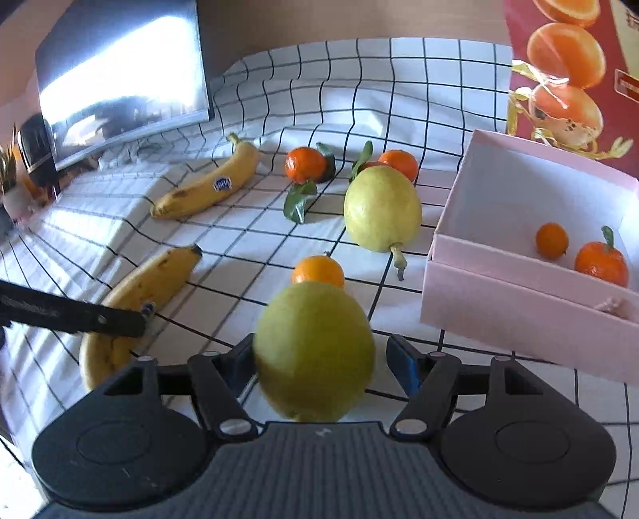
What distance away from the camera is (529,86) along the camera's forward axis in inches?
8.26

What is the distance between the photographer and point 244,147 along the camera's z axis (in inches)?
13.82

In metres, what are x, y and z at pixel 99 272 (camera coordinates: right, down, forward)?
(-0.245, 0.004, 0.257)

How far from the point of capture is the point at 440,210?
262mm

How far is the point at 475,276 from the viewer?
0.413 feet

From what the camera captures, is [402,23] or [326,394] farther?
[402,23]

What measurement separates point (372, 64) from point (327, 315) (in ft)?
1.26

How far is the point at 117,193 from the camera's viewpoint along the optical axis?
0.34 metres

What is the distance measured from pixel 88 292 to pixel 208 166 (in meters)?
0.23

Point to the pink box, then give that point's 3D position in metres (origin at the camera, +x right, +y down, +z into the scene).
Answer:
[519,315], at (0.098, 0.024, 0.126)

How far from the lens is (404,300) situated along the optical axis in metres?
0.19

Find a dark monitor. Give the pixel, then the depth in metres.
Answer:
(119,76), 0.344 metres

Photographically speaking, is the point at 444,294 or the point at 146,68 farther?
the point at 146,68

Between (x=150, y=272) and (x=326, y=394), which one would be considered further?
(x=150, y=272)

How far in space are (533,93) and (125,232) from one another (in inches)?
18.57

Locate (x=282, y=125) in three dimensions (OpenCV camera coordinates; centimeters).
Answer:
(-6.0, -20.1, 38.6)

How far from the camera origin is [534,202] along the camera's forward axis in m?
0.24

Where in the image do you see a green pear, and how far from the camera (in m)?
(315, 351), 0.100 m

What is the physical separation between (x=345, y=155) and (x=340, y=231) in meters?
0.14

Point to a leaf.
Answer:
[608, 235]

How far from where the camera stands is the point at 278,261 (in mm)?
239
